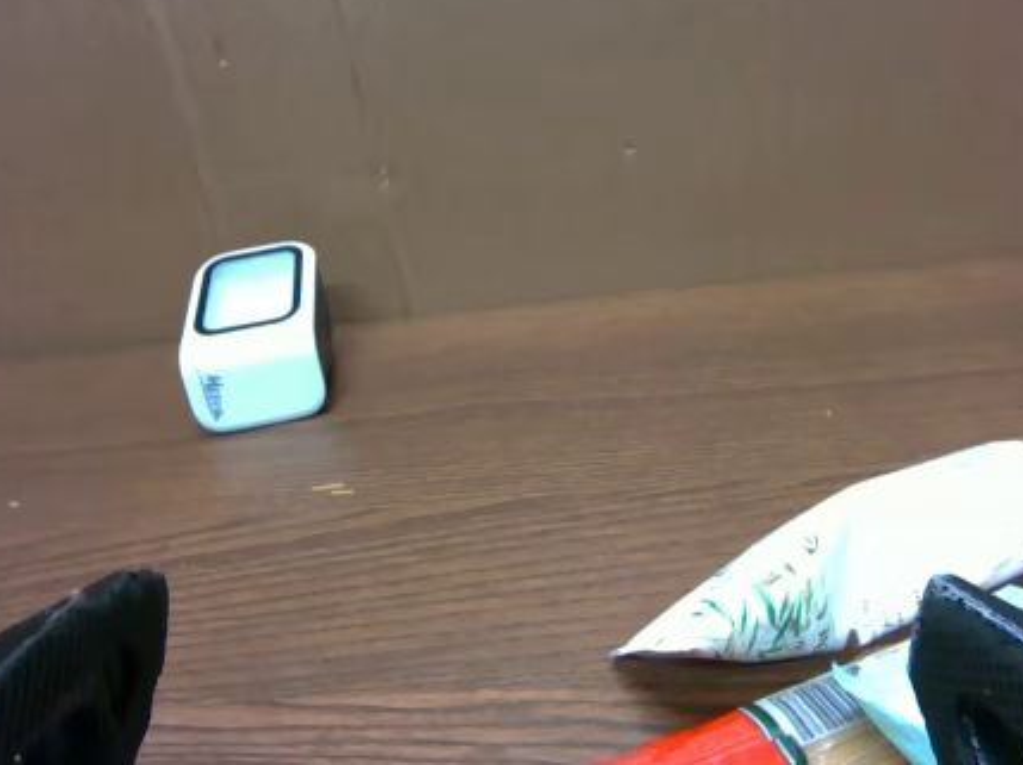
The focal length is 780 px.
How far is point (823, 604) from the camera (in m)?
0.276
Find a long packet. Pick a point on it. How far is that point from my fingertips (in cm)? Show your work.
Where the fingertips would meet: at (532, 616), depth ~ 9.5 cm
Long packet: at (974, 515), depth ~ 29.4 cm
Ahead = object depth - fingertip depth = 29.4 - 9.5 = 19.9 cm
Right of the fingertips ~ 16.9 cm
Down from the fingertips ~ 3.5 cm
Total distance = sqrt(ahead**2 + right**2 + down**2) = sqrt(19.9**2 + 16.9**2 + 3.5**2) = 26.3 cm
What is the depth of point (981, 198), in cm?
57.5
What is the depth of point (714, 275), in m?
0.617
